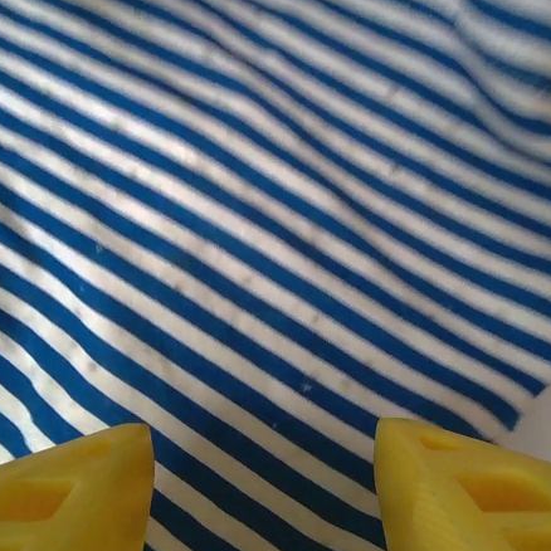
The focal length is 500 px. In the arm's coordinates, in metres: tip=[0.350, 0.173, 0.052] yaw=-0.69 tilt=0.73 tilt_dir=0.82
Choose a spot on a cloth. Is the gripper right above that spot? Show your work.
Cloth: pixel (256, 208)
Spot straight below the gripper: (255, 434)
Error right in the image ≈ 0.002 m
Error up in the image ≈ 0.062 m
Image right, in the arm's axes = (cos(yaw), sin(yaw)) = (cos(-0.69), sin(-0.69)) = (0.771, -0.637)
Image up, in the arm's axes = (-sin(yaw), cos(yaw)) = (0.637, 0.771)
Move = error right · image right + error up · image up = 0.002 · (0.771, -0.637) + 0.062 · (0.637, 0.771) = (0.041, 0.047) m
New position = tip + move = (0.350, 0.173) + (0.041, 0.047) = (0.391, 0.220) m
Length of the move = √(0.041² + 0.047²) = 0.062 m
Lined up (within 0.02 m)? 0.062 ≥ 0.02, so no
